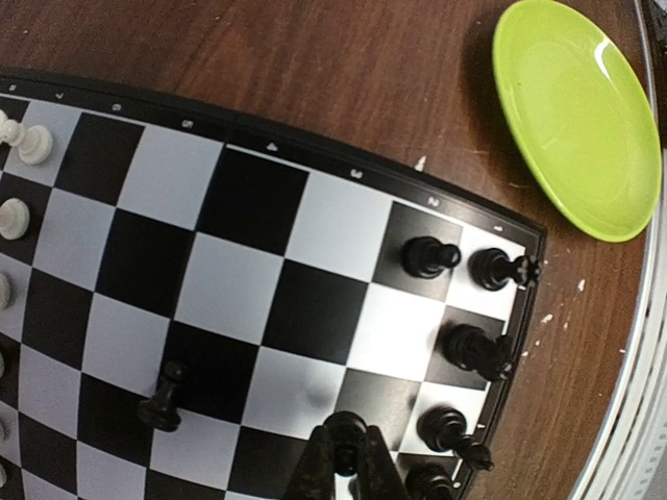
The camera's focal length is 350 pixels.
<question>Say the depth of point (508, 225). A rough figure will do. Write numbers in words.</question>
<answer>one hundred thirty-seven millimetres</answer>
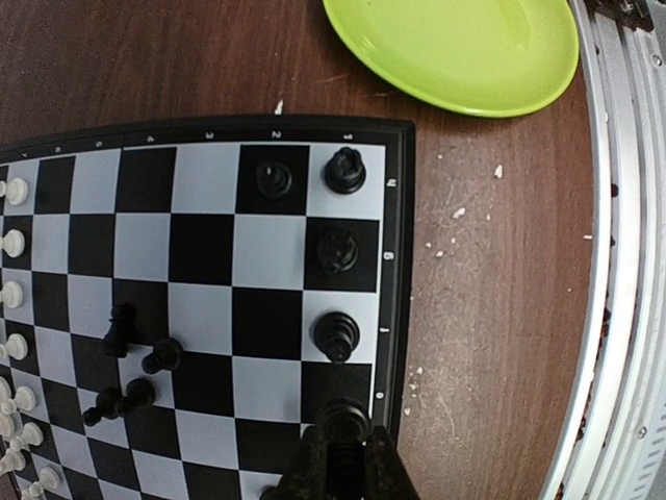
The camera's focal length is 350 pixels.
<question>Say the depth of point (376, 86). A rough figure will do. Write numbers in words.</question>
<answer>one hundred sixty-three millimetres</answer>
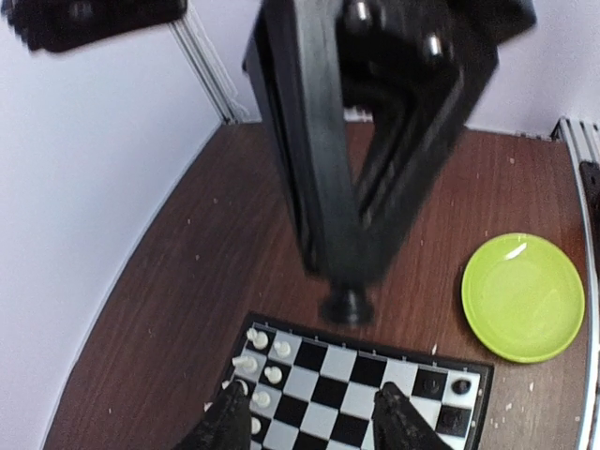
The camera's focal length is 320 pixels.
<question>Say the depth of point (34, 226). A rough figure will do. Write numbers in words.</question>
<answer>three hundred sixty-nine millimetres</answer>
